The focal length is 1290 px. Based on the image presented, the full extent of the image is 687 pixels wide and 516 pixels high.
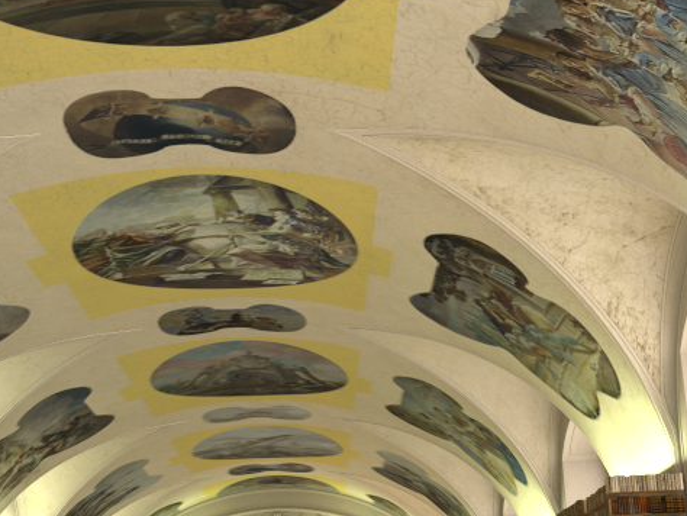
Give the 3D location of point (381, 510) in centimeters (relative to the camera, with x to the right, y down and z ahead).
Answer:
(120, 786, 3974)

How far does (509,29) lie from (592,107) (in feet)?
3.58

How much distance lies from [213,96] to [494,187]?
129 inches

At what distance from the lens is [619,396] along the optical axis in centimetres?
1616

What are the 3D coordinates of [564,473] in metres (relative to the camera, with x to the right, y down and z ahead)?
(3.89, 3.79, 22.40)

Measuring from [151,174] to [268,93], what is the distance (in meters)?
2.64

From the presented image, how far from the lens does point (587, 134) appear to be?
1162 cm

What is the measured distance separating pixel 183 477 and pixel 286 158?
21776 millimetres

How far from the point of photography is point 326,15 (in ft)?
37.4

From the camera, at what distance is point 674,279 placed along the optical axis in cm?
1484

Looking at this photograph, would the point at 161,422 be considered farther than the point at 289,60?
Yes

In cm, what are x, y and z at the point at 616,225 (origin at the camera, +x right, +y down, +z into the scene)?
(308, -37, 1442)

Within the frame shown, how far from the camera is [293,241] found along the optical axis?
57.1 feet

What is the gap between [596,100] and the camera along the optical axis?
11.0 m

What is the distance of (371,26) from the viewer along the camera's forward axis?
1142 cm

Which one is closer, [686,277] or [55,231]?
[686,277]

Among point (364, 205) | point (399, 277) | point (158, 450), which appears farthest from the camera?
point (158, 450)

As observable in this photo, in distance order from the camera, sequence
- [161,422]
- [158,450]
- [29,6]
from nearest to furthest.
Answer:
[29,6] < [161,422] < [158,450]

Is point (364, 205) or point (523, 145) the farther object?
point (364, 205)

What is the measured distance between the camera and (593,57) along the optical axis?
10444 mm

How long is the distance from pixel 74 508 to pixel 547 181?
1989 cm

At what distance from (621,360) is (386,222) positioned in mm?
3333

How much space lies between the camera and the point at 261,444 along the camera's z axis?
107ft
